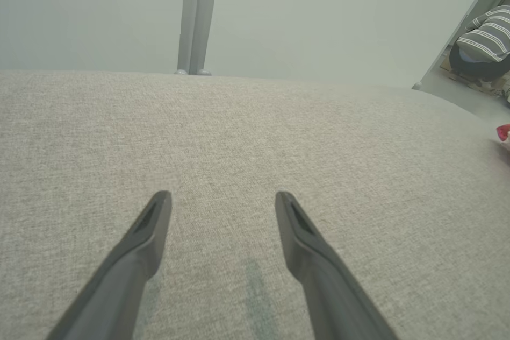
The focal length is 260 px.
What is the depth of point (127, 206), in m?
0.13
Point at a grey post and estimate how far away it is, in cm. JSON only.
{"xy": [198, 36], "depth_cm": 54.8}
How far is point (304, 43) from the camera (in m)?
0.63
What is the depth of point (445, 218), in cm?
18.0
